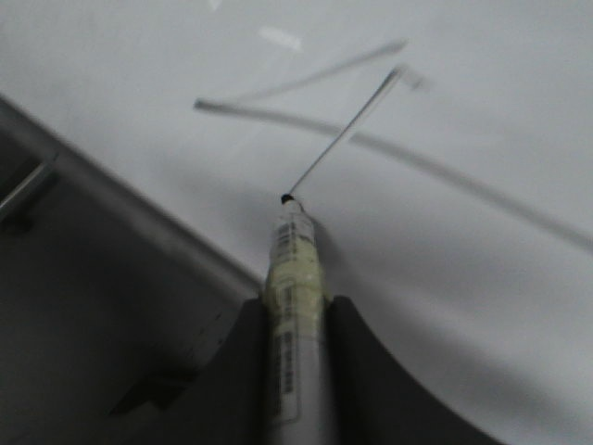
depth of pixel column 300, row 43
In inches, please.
6.3 inches.

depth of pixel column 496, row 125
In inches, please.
5.5 inches.

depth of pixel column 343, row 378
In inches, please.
3.4 inches.

